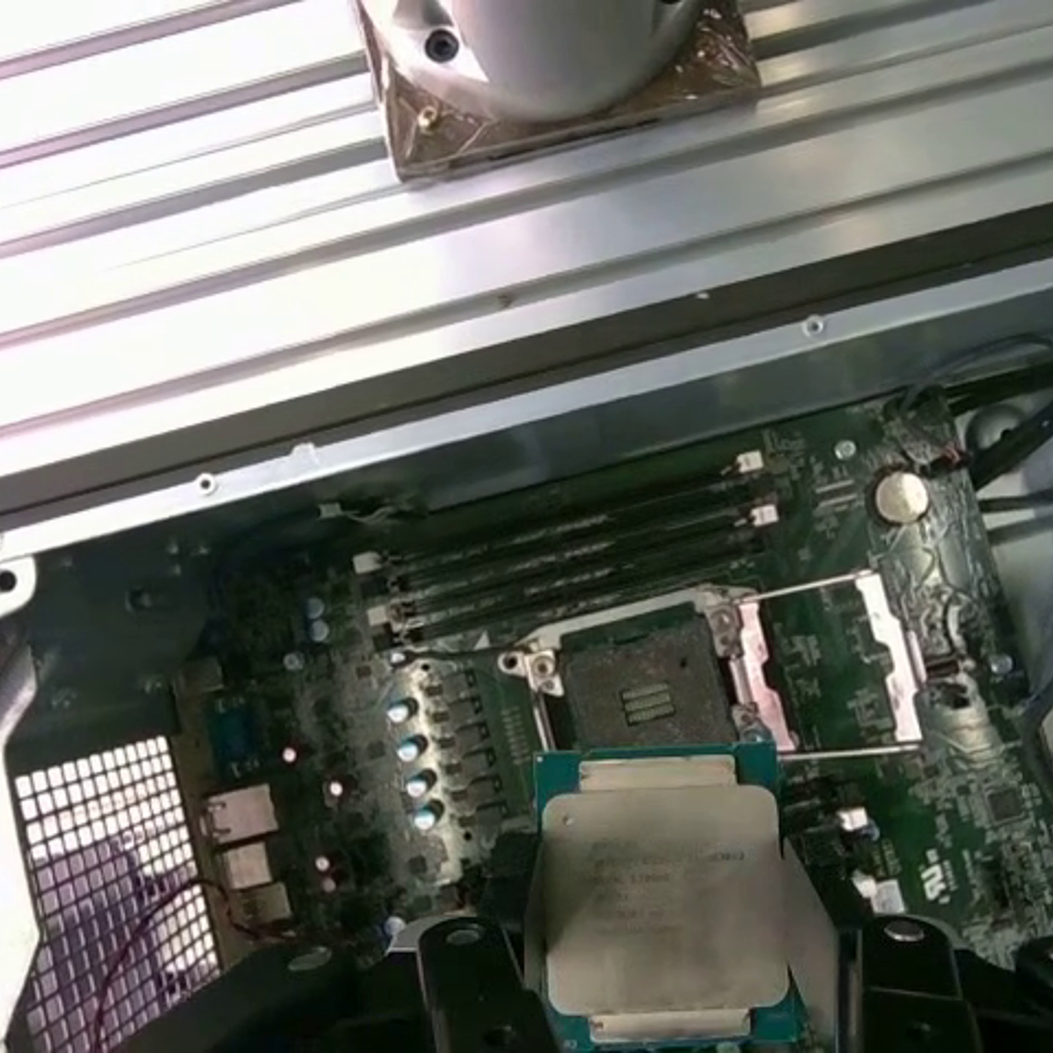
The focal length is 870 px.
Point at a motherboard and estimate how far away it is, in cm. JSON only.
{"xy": [784, 582], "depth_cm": 33.5}
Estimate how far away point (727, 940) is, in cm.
15.3
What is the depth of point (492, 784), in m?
0.326
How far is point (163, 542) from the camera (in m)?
0.263
